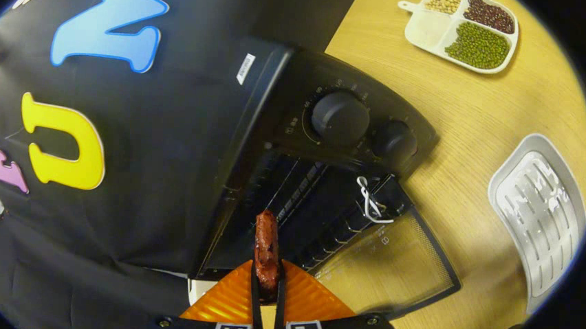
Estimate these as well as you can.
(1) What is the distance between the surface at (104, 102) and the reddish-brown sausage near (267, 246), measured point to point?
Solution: 483 millimeters
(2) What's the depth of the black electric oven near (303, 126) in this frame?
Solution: 135 millimeters
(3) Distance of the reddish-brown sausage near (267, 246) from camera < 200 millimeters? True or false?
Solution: True
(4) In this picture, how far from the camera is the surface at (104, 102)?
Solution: 324 millimeters
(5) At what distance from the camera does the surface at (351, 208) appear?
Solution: 223 millimeters
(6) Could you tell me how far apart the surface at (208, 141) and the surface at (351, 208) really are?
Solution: 354 millimeters
